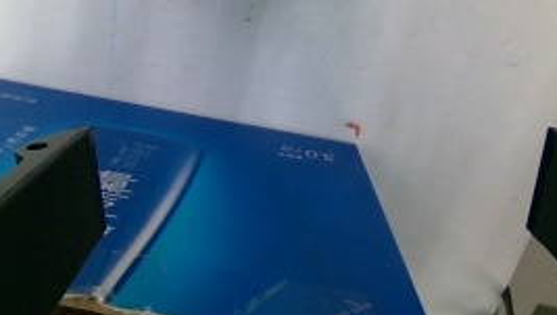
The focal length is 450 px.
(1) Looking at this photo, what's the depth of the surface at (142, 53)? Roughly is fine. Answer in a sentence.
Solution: I'd estimate 26 cm.
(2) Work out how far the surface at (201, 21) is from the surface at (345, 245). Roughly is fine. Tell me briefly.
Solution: Looks like 15 cm.
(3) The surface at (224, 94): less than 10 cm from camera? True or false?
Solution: false
